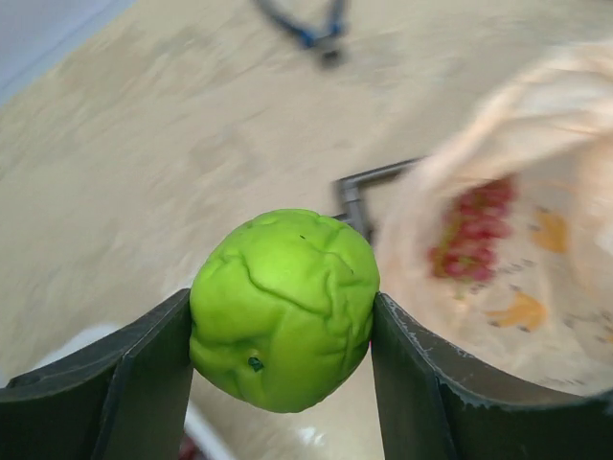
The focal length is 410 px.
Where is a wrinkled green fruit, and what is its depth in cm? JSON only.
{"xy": [284, 287], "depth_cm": 11.1}
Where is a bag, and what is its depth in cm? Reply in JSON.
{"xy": [576, 311], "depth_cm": 44.5}
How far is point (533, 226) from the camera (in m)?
0.462
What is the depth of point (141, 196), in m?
0.491
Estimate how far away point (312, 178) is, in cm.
48.5
